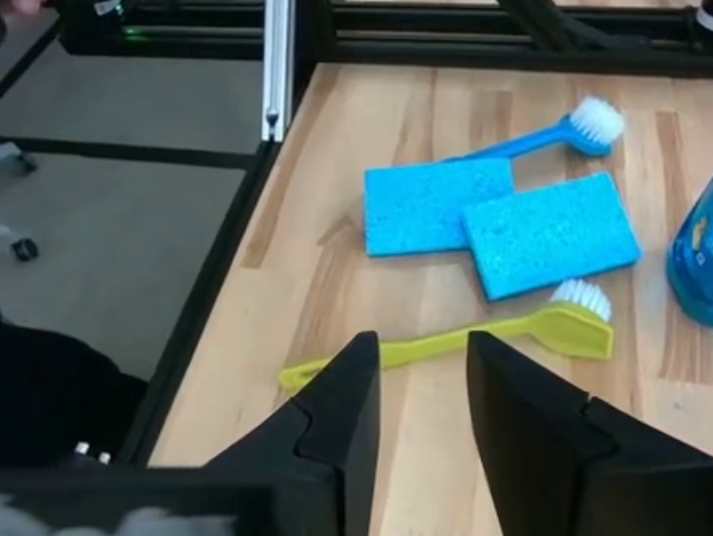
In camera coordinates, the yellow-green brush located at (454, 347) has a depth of 310 millimetres.
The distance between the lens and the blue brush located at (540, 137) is 381 millimetres.
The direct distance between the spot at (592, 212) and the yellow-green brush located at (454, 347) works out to 128 millimetres.
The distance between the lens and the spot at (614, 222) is 328 millimetres.
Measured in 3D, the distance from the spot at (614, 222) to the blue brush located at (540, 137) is 91 millimetres.
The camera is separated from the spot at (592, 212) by 331 millimetres.
